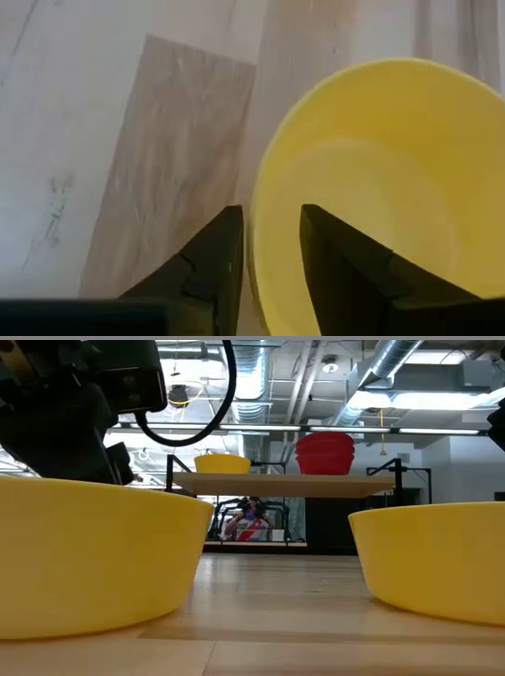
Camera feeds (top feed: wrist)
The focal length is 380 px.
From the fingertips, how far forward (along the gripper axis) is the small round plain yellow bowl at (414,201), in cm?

Estimated 4.5 cm.

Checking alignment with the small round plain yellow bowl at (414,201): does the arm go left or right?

Right, that's it.

